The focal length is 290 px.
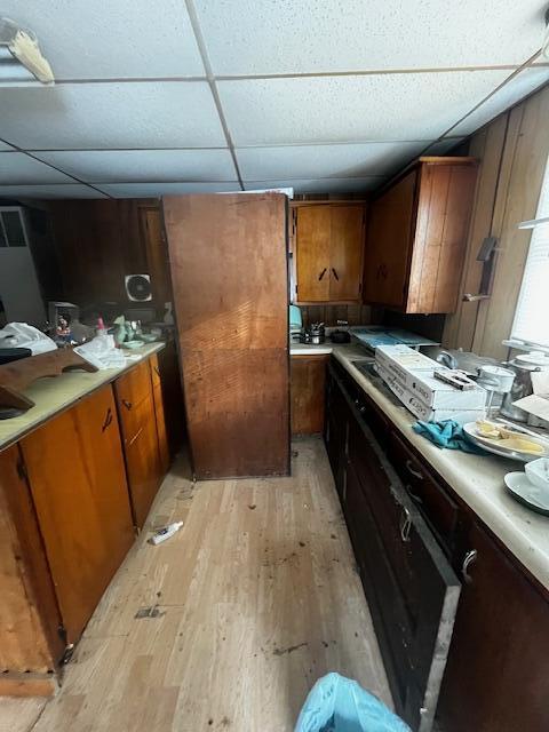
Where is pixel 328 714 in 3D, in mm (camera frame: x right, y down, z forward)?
(160, 1026, 849)

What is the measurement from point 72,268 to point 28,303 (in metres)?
0.49

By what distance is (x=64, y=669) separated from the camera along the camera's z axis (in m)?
1.07

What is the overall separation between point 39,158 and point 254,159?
1.27 meters

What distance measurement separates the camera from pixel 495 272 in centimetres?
143

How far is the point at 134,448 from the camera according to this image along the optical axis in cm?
160

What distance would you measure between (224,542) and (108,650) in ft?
2.02

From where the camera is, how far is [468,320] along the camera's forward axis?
163 cm

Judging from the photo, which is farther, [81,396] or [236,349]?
[236,349]

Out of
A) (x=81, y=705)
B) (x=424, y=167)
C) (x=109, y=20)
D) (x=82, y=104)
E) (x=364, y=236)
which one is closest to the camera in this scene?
(x=109, y=20)

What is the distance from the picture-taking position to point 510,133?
4.30 feet

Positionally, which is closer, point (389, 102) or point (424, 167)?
point (389, 102)

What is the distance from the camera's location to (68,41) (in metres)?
0.89

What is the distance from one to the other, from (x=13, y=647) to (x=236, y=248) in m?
1.91

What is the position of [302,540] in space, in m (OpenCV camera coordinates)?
(0.16, 0.97, 1.60)

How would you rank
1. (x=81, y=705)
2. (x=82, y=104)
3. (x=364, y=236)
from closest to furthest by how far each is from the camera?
1. (x=81, y=705)
2. (x=82, y=104)
3. (x=364, y=236)

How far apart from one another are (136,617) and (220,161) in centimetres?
246

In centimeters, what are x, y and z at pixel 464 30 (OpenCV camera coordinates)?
(57, -101, 87)

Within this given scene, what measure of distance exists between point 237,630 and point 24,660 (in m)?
0.73

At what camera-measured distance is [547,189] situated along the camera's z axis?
46.1 inches

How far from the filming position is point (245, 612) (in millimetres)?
1258

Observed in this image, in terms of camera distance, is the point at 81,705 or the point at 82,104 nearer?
the point at 81,705

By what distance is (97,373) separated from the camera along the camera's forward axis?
138cm
